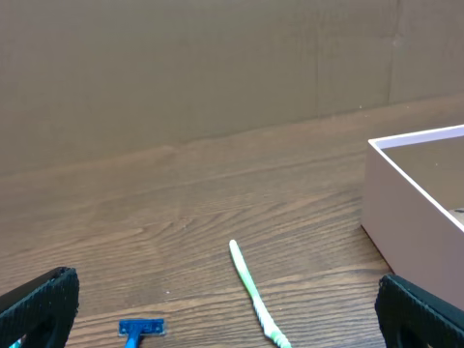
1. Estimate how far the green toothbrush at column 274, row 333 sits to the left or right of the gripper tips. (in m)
0.038 to the right
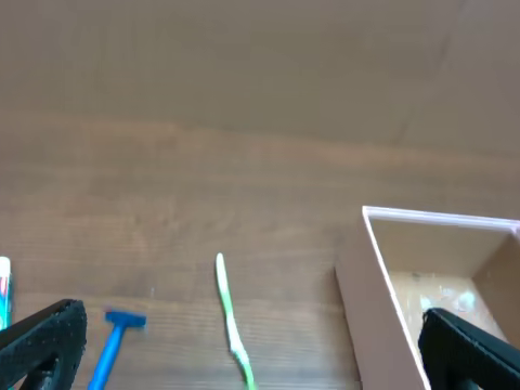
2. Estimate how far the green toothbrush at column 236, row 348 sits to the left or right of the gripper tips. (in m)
0.014 to the left
